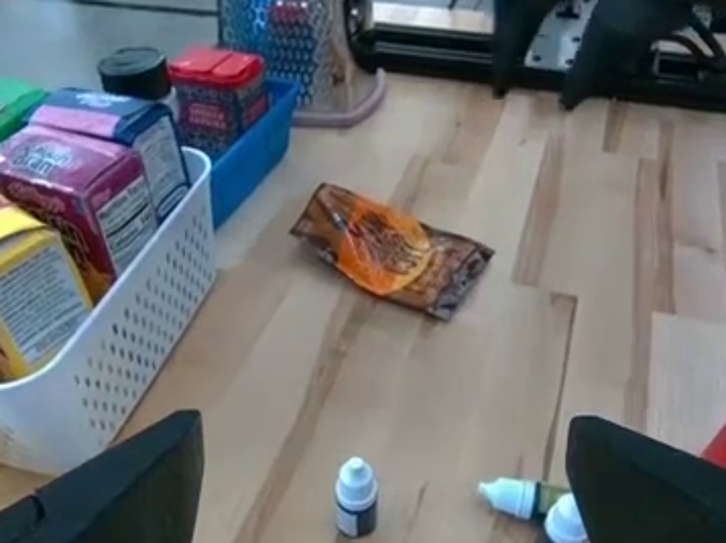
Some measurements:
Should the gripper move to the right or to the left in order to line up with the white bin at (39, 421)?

Left.

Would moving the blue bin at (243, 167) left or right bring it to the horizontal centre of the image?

Right.

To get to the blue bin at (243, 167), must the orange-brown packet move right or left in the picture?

Left.

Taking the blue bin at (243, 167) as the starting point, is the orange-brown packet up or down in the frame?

Down.

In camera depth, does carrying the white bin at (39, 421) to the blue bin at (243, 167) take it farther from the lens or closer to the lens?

Farther.

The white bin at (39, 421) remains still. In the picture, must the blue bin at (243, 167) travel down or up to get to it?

Down.

